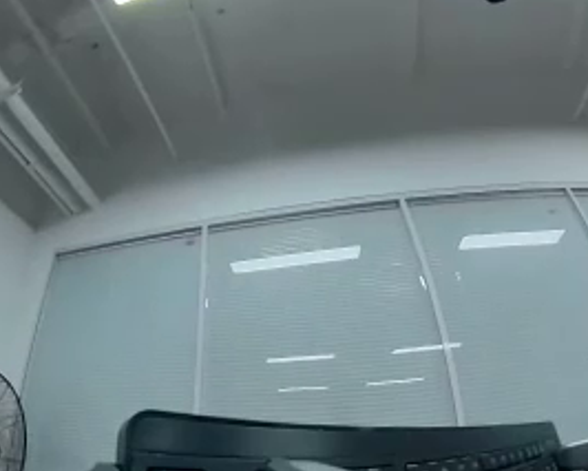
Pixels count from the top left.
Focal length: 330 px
**Question:** Can you tell how far the spot at pixel [169, 357] is from the camera? Answer in a sentence.
**Answer:** That's 1.31 m.

**Question:** When you look at this photo, can you tell me which of the two, the spot at pixel [452, 78] or the spot at pixel [9, 45], is positioned farther away from the camera that took it? Answer in a sentence.
**Answer:** The spot at pixel [452, 78] lies farther out.

**Question:** What distance is the spot at pixel [58, 412] from the camera at? Tell me briefly.
**Answer:** Roughly 1.11 m from the viewpoint.

**Question:** Which has the larger depth value, the spot at pixel [250, 89] or the spot at pixel [465, 374]? Answer in a sentence.
**Answer:** The spot at pixel [250, 89] is farther.

**Question:** Distance of the spot at pixel [166, 405] from the lens? Answer in a sentence.
**Answer:** The spot at pixel [166, 405] sits about 1.18 m away.

**Question:** how far between the spot at pixel [250, 89] and the spot at pixel [9, 45]
Tell me briefly.
**Answer:** About 1.50 m, straight-line.

**Question:** In three-dimensional space, how far apart are the spot at pixel [58, 412] and the spot at pixel [169, 357]? Answer in a sentence.
**Answer:** It's about 0.61 m.

**Question:** What's the 3D distance the spot at pixel [452, 78] to the spot at pixel [465, 374]? Tell me briefly.
**Answer:** 2.00 m or so.

